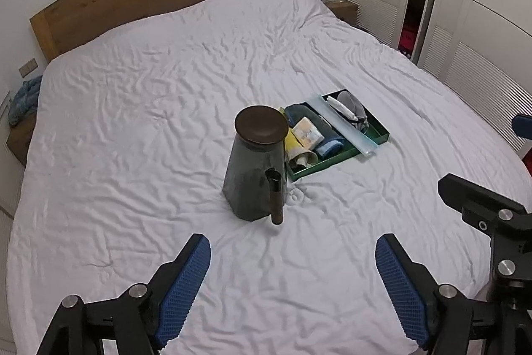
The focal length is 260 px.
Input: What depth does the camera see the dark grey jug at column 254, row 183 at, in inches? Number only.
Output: 17.8
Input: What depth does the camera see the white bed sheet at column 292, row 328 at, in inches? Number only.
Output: 15.5
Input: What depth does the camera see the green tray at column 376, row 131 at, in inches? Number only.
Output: 25.6
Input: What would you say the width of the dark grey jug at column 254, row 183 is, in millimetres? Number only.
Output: 104
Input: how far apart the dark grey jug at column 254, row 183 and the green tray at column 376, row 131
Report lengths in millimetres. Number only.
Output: 374
